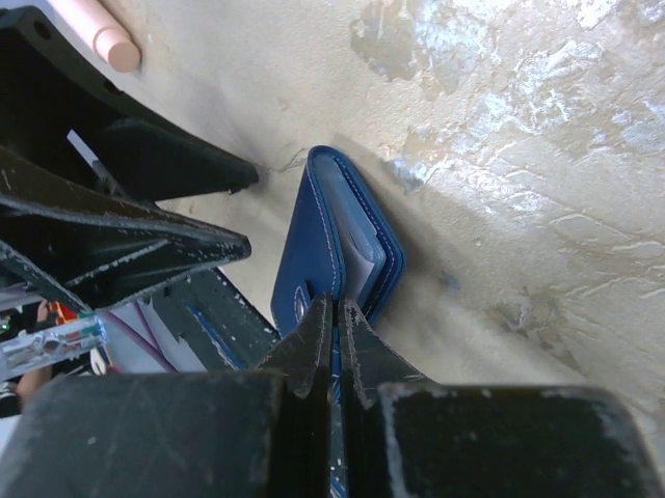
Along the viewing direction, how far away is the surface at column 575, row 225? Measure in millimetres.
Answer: 123 millimetres
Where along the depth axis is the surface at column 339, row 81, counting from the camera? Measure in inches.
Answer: 7 inches
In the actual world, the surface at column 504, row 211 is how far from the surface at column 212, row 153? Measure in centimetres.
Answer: 15 centimetres
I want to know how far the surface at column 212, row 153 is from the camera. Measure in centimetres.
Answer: 21 centimetres
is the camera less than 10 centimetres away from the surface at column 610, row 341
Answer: Nope
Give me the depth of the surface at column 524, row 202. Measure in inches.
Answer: 5 inches
